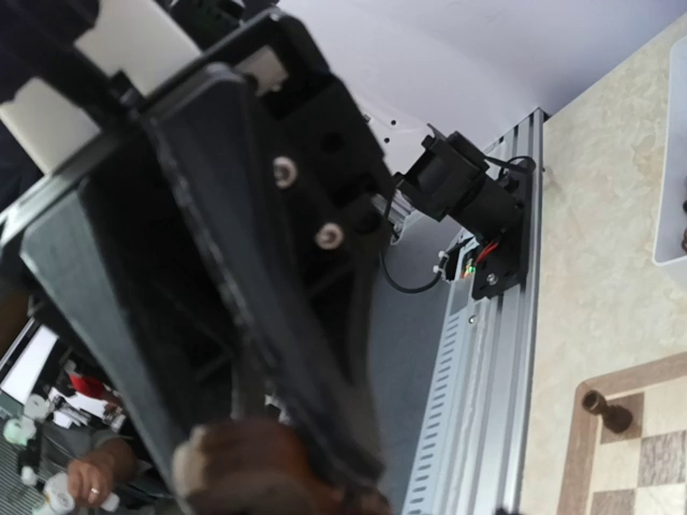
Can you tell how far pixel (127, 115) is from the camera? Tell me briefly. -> Relative to the camera, pixel (127, 115) sits at a depth of 12.6cm.
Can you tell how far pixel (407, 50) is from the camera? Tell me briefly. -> Relative to the camera, pixel (407, 50) sits at a depth of 73.6cm.
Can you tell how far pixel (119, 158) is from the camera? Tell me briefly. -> Relative to the camera, pixel (119, 158) sits at a depth of 11.5cm.
